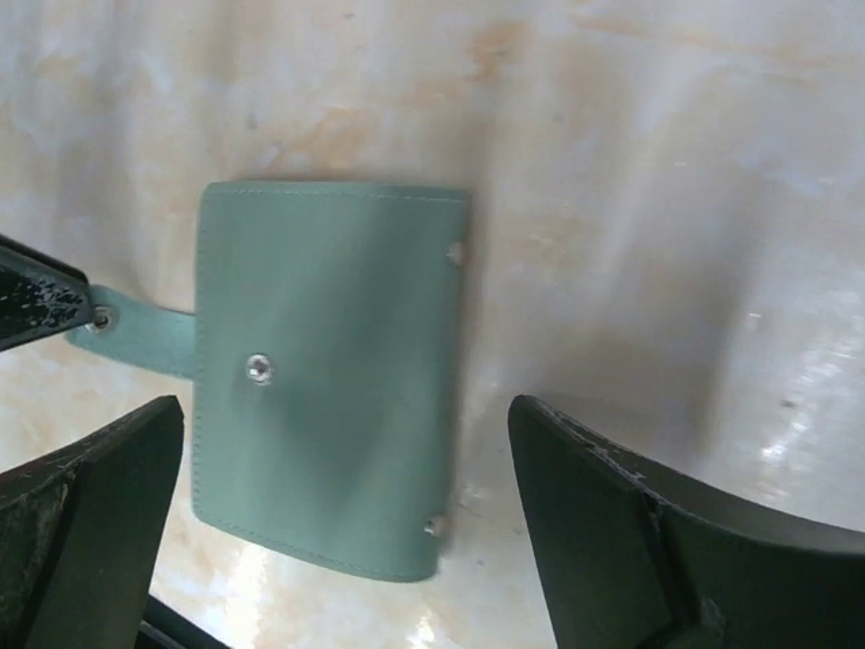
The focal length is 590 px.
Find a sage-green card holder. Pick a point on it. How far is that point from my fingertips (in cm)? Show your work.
Where the fingertips would meet: pixel (345, 409), depth ≈ 14.9 cm
Sage-green card holder: pixel (326, 323), depth ≈ 16.0 cm
Ahead = object depth - fingertip depth = 16.0 - 14.9 = 1.1 cm
Right of the fingertips ≈ -0.6 cm
Down from the fingertips ≈ -2.2 cm
Total distance = √(ahead² + right² + down²) = √(1.1² + (-0.6)² + (-2.2)²) = 2.5 cm
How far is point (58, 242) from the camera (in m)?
0.22
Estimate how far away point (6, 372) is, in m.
0.24
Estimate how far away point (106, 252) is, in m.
0.21
